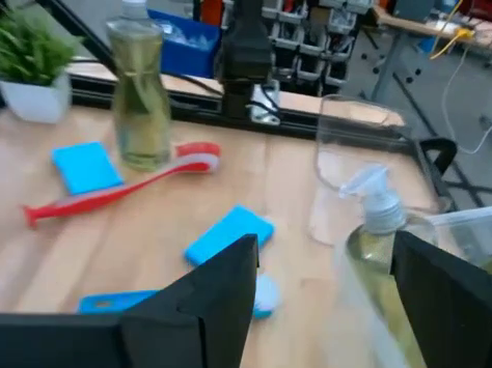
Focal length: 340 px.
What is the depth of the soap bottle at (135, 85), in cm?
41.6
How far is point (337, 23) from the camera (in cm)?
206.4
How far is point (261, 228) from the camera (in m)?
0.431
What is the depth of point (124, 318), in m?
0.037
